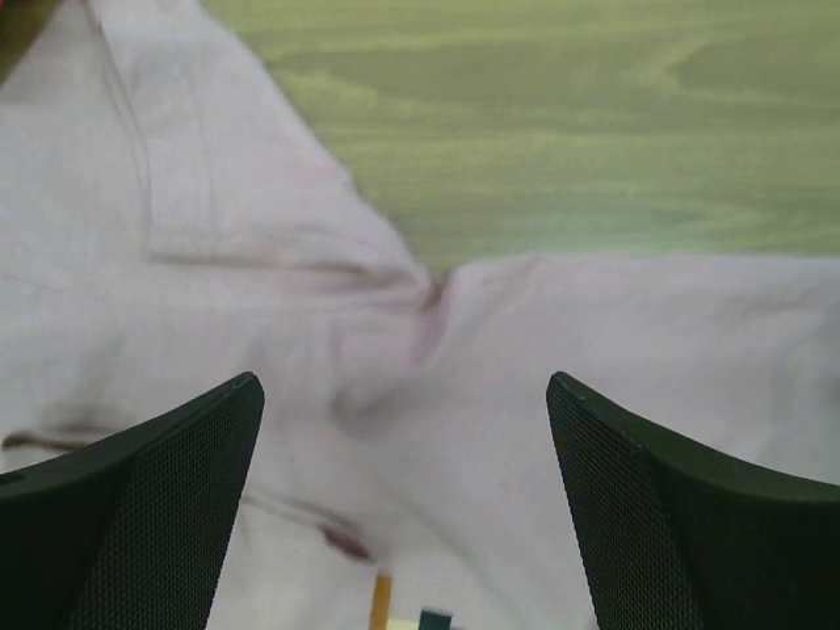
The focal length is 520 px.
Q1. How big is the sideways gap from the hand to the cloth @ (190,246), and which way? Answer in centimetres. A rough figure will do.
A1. Left 10 cm

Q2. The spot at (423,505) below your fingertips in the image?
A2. Yes

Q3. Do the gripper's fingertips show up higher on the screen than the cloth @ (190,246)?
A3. No

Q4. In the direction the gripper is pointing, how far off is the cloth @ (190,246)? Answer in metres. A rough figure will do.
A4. 0.09 m

